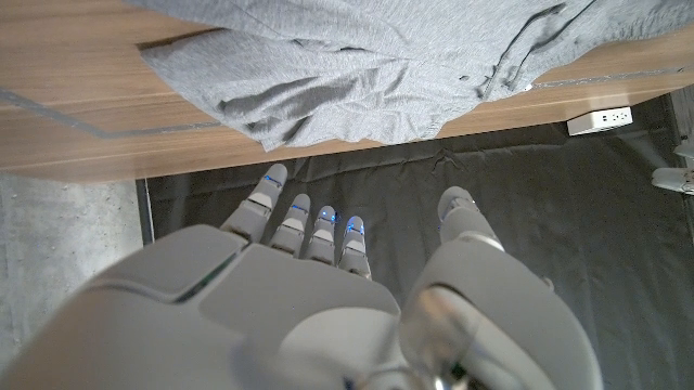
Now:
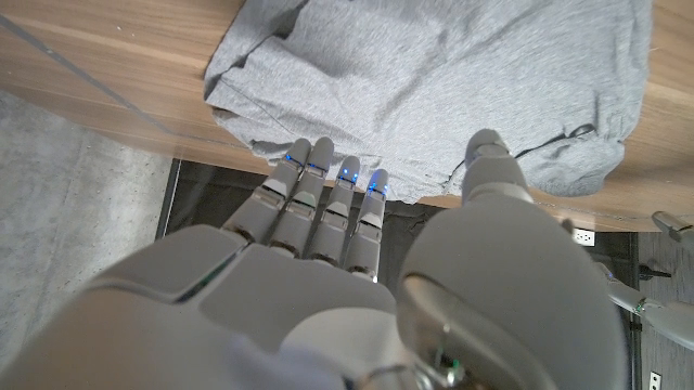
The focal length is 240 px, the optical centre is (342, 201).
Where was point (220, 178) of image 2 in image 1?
[200, 184]
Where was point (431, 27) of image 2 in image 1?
out of view
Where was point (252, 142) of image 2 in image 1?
[221, 107]
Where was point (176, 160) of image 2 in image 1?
[140, 182]
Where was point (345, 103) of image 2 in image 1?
out of view
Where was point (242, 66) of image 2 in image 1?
out of view
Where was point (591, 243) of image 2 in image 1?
[629, 120]
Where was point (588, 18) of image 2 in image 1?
out of view
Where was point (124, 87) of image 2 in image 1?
out of view
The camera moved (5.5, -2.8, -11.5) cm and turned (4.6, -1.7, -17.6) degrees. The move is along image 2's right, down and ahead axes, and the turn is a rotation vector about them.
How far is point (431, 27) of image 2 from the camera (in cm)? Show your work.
Match in image 1: out of view, so can't triangulate
Depth ≈ 16.1 cm
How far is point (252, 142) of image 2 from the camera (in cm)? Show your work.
Match in image 1: (221, 107)
Lens distortion: small, but non-square pixels can throw off triangulation
Depth ≈ 43.4 cm
